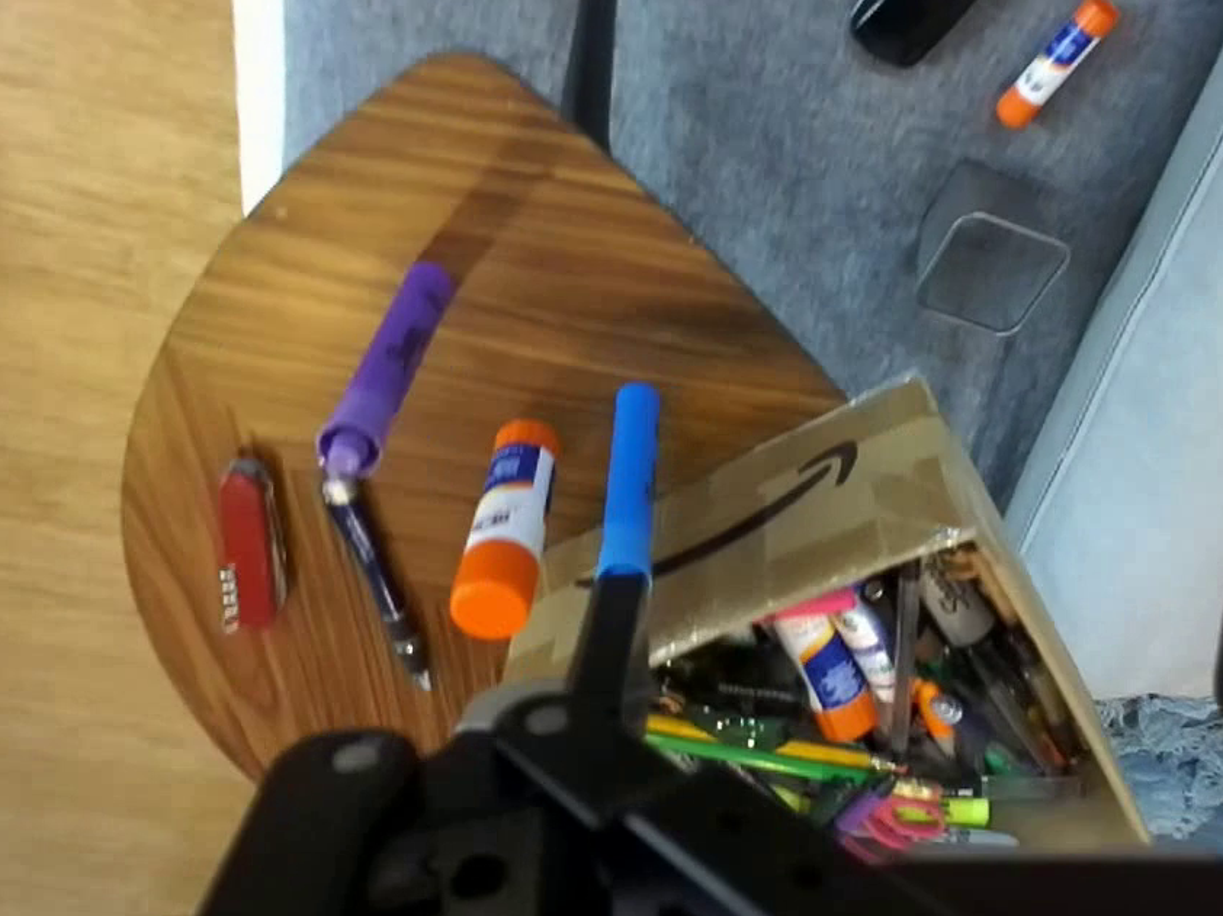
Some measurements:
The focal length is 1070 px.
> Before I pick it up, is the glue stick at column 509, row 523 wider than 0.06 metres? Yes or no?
no
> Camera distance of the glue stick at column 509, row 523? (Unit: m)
It's about 0.37 metres away.
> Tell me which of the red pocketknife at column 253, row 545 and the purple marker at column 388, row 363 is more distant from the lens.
The red pocketknife is further away.
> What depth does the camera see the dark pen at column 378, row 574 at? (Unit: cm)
Somewhere near 47 centimetres.
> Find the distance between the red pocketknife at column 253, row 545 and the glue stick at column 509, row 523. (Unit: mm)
Around 147 millimetres, point to point.
